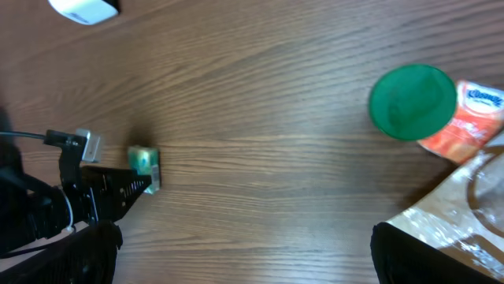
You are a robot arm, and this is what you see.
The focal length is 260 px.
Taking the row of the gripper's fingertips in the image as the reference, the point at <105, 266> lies below it.
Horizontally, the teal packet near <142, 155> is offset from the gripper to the left.
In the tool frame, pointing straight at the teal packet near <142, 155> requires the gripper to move down.
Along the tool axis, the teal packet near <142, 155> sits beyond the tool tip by 30 centimetres.
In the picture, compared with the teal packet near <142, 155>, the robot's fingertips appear lower.
